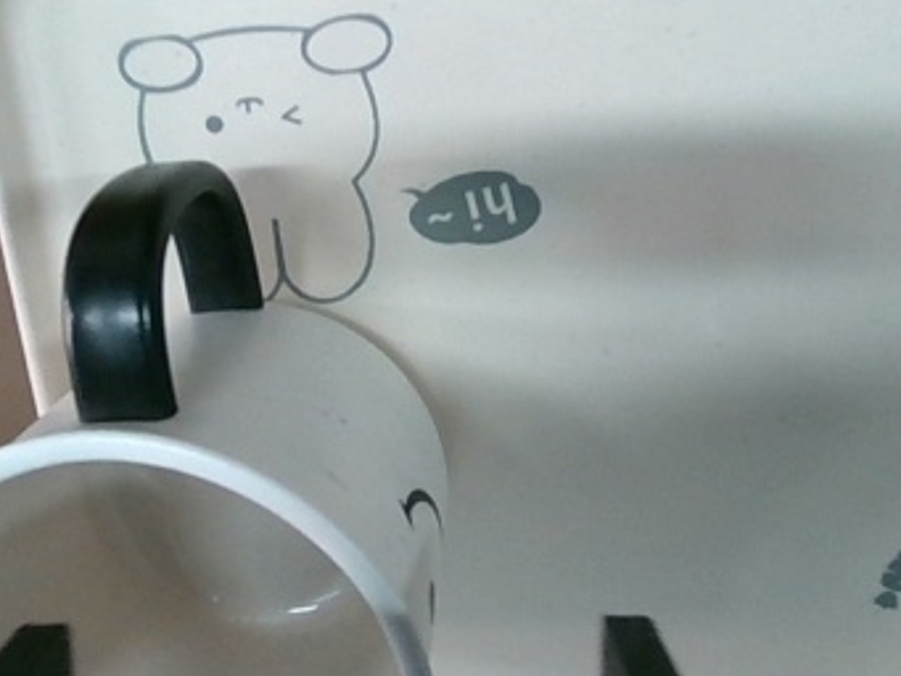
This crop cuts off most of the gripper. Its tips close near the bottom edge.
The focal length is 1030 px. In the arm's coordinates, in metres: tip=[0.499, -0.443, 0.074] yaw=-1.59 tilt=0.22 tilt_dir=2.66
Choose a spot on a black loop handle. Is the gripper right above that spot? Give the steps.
Black loop handle: pixel (114, 302)
Where the gripper would land: (393, 438)
Gap right in the picture ≈ -0.036 m
Gap up in the picture ≈ 0.055 m
Picture right, in the arm's axes = (cos(yaw), sin(yaw)) = (cos(-1.59), sin(-1.59)) = (-0.019, -1.000)
Picture up, in the arm's axes = (-sin(yaw), cos(yaw)) = (1.000, -0.019)
Move = gap right * picture right + gap up * picture up = -0.036 * (-0.019, -1.000) + 0.055 * (1.000, -0.019) = (0.056, 0.035) m
Target = tip + move = (0.499, -0.443) + (0.056, 0.035) = (0.555, -0.408) m
Distance to move = sqrt(0.056^2 + 0.035^2) = 0.066 m
Lined up (within 0.02 m)? 0.066 >= 0.02, so no
